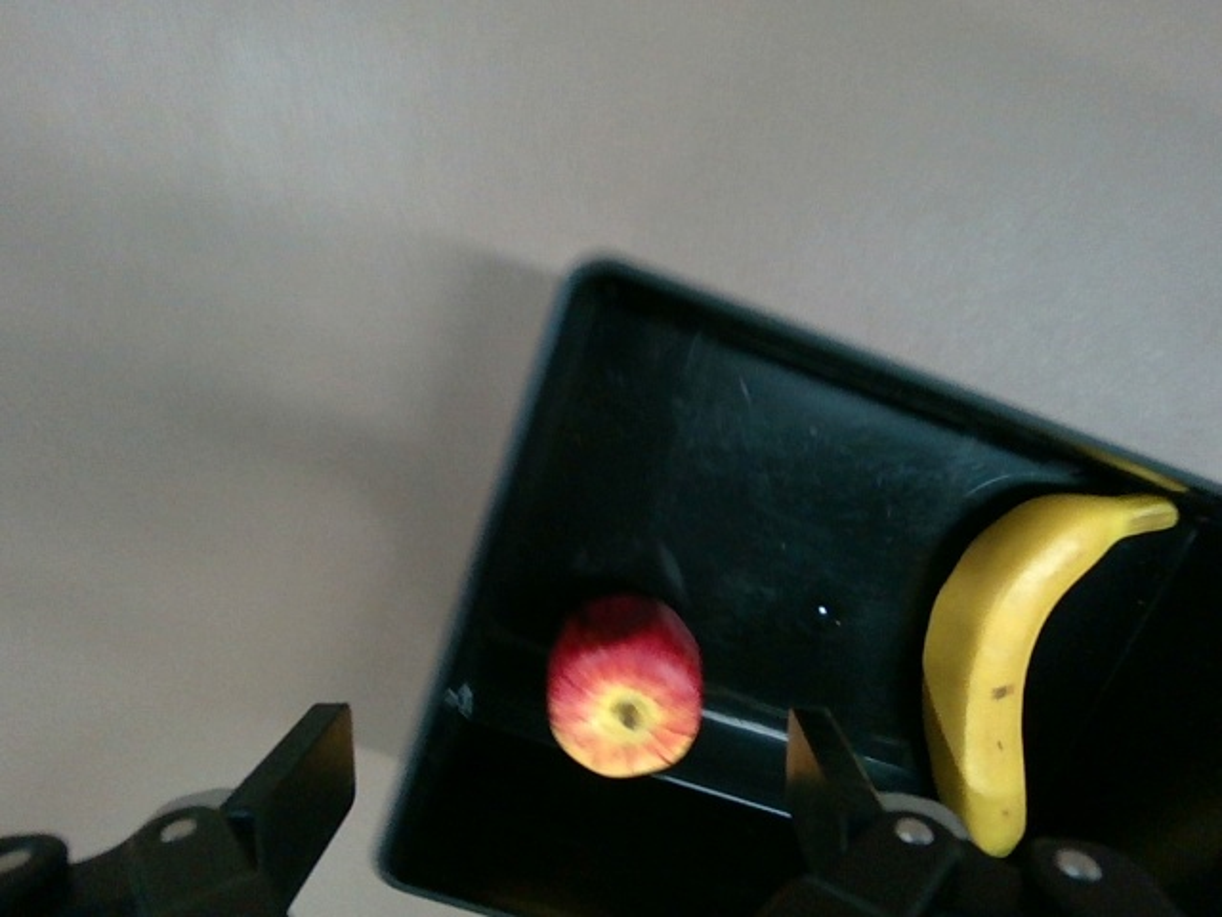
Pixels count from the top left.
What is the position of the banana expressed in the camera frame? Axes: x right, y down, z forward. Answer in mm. (162, 83, 314)
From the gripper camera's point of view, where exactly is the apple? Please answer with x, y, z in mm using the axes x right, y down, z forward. (3, 85, 288)
